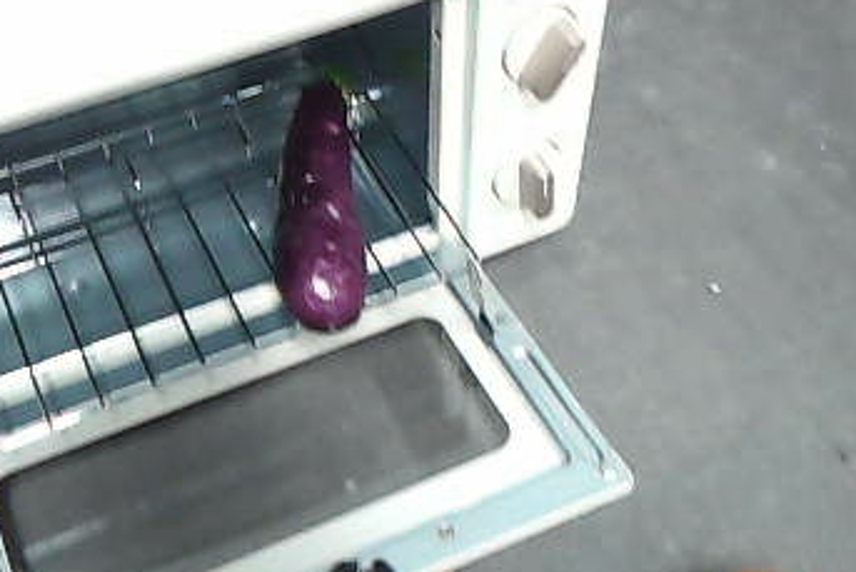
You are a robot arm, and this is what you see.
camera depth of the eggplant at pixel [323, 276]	48.5 cm
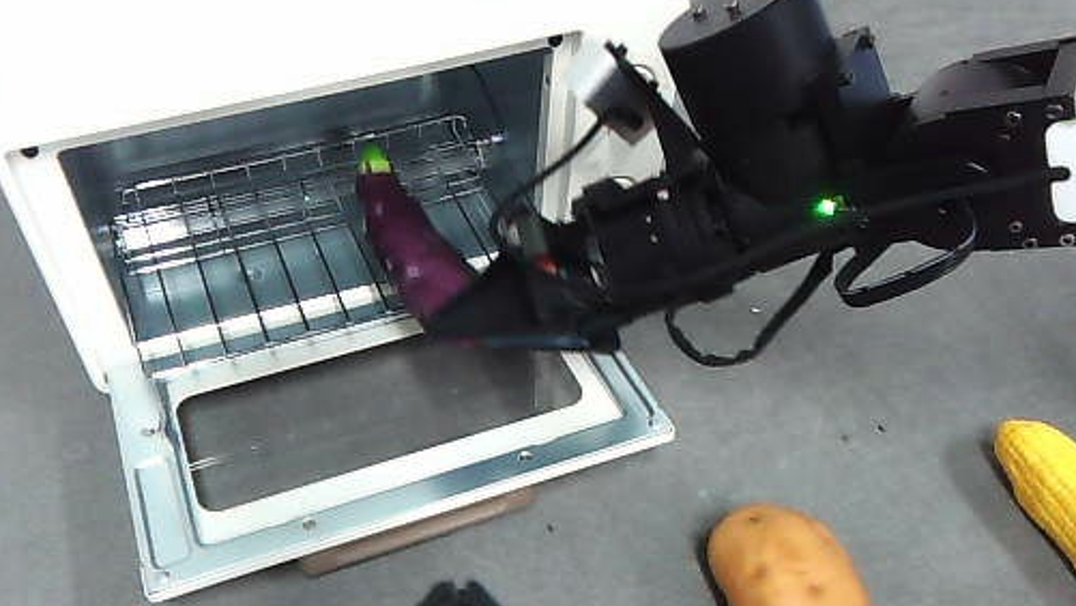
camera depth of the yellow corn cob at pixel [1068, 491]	52.1 cm
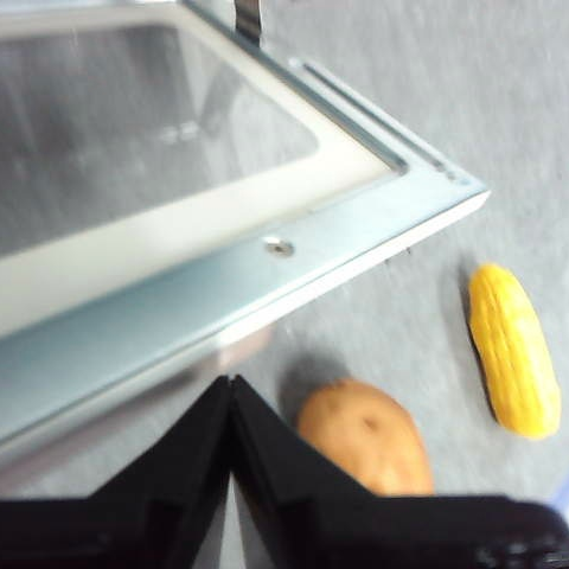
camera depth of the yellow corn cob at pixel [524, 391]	38.7 cm
